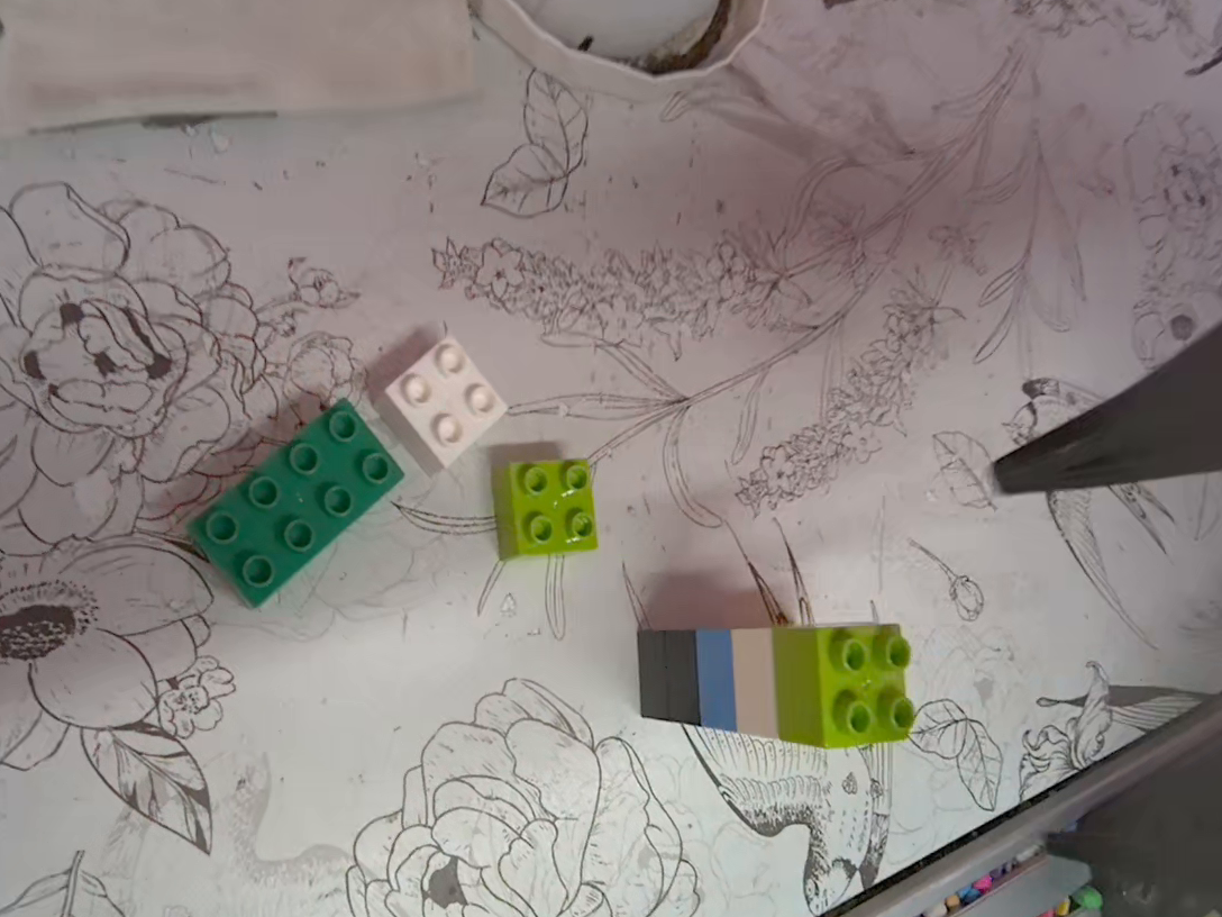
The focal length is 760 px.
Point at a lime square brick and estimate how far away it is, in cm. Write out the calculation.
Position in the image: (540, 493)
Endpoints: (495, 512), (594, 503)
Size in the image = sqrt((594 - 495)**2 + (512 - 503)**2) = 99 px
Physical size ~ 3.5 cm
Depth = focal length * physical size / size in the image = 760 * 3.5 / 99 = 26.9 cm
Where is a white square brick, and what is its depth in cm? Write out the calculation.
Position in the image: (444, 405)
Endpoints: (401, 437), (481, 373)
Size in the image = sqrt((481 - 401)**2 + (437 - 373)**2) = 102 px
Physical size ~ 3.5 cm
Depth = focal length * physical size / size in the image = 760 * 3.5 / 102 = 26.1 cm
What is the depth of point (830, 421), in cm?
33.9
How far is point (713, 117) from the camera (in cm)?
32.8
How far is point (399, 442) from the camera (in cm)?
26.9
